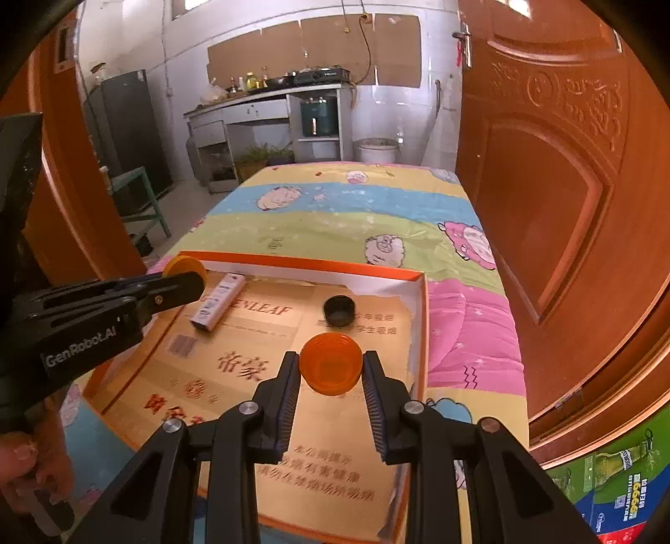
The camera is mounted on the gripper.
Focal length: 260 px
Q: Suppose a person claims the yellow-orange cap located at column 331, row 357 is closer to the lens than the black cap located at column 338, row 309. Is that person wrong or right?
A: right
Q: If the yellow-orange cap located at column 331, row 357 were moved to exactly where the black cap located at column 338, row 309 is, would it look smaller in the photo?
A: yes
